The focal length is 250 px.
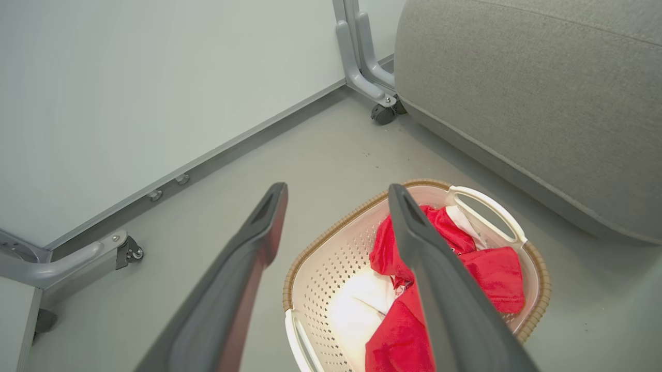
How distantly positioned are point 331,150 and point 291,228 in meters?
0.249

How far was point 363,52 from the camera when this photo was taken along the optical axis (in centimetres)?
75.3

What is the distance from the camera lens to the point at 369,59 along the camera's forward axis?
30.27 inches

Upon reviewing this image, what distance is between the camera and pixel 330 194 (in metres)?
0.613

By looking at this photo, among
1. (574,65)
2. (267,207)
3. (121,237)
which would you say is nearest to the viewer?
(267,207)

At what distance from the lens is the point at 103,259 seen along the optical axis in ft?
1.994

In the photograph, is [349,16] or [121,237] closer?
[121,237]

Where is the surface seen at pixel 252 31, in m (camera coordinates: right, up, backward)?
(-0.185, 0.342, -0.586)

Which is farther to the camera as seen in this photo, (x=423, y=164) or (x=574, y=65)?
(x=423, y=164)

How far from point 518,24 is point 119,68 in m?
0.700

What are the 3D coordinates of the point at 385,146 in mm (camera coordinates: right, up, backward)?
(142, 84, -672)

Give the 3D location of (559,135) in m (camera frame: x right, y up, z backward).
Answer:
(0.304, 0.057, -0.328)

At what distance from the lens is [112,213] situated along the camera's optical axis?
65.1 cm

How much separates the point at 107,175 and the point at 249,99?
15.35 inches

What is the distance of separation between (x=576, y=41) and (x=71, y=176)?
3.068ft

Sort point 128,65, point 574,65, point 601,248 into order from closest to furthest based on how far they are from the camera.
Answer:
1. point 574,65
2. point 601,248
3. point 128,65

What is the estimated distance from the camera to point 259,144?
2.594 ft

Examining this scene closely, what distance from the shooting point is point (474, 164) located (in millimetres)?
575

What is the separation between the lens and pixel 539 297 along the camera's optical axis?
10.72 inches

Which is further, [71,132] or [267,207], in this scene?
[71,132]

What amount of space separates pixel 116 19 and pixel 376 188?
0.619m

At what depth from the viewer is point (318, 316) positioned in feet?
1.255

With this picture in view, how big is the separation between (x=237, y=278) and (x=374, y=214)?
0.354 m
